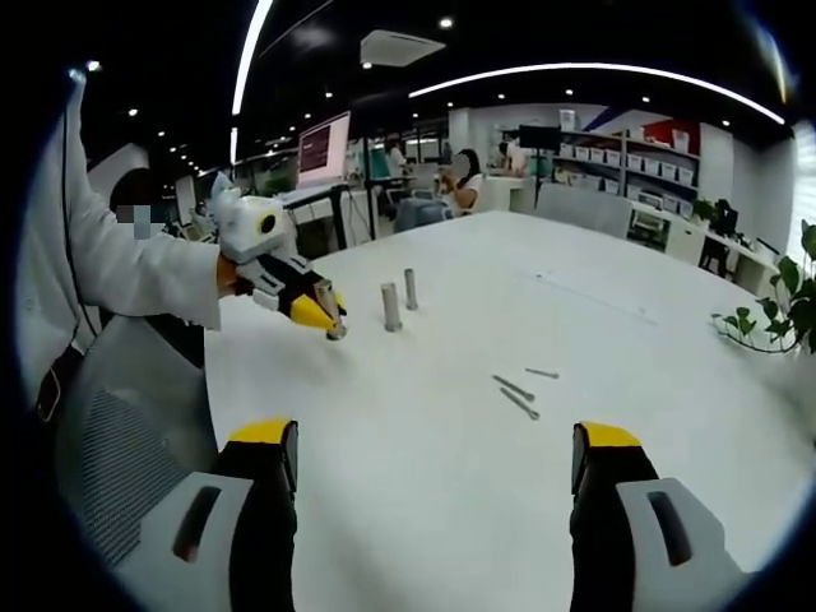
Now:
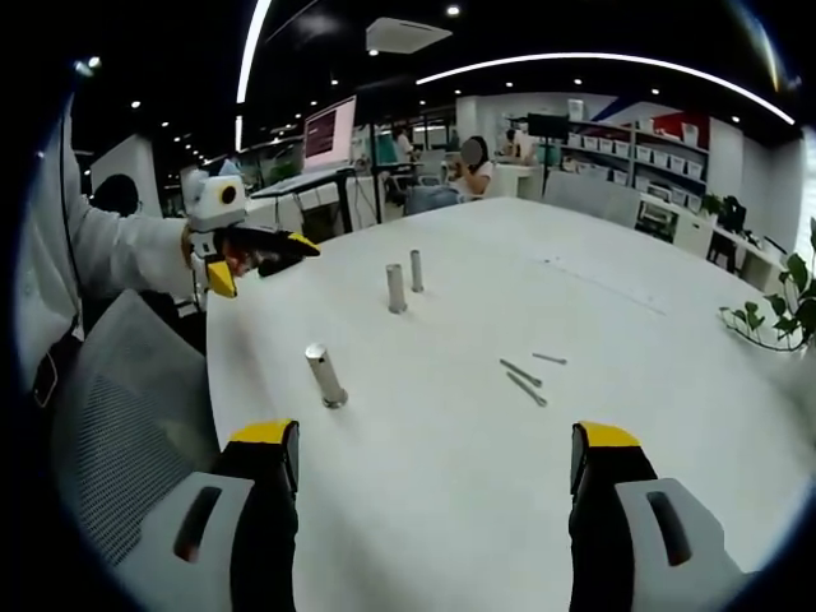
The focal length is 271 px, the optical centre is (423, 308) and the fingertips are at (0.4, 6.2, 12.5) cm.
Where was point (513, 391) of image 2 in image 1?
[506, 406]
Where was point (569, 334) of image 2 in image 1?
[561, 348]
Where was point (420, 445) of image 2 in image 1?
[416, 458]
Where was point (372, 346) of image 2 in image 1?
[368, 363]
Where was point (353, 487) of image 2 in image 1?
[352, 496]
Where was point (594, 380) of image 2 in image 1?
[586, 392]
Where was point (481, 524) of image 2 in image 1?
[478, 532]
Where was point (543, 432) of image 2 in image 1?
[537, 444]
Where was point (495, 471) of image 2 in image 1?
[490, 482]
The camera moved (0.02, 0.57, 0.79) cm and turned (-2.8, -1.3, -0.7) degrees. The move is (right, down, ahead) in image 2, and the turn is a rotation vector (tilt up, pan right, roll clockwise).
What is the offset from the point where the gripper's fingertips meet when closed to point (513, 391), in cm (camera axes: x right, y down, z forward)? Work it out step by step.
In image 1: (506, 406)
Lens distortion: small
Corrected for the turn = (506, 406) rotated by (2.8, 1.3, 0.7) degrees = (510, 393)
Parallax in x = 510 - 513 = -3 px, too small to triangulate
Depth ≈ 24.2 cm
Right of the camera ≈ 8.7 cm
Down from the camera ≈ 8.0 cm
Offset = (right, down, depth) - fingertips = (8.7, 8.0, 24.2) - (0.4, 6.2, 12.5) = (8.3, 1.8, 11.7) cm
Would closing now pinch that exact spot? no
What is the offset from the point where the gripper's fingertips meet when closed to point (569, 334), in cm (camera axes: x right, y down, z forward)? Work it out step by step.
In image 1: (561, 348)
Lens distortion: too large to triangulate
Depth ≈ 30.4 cm
Right of the camera ≈ 18.4 cm
Down from the camera ≈ 3.3 cm
Offset = (right, down, depth) - fingertips = (18.4, 3.3, 30.4) - (0.4, 6.2, 12.5) = (18.0, -2.9, 17.9) cm
Would closing now pinch that exact spot? no
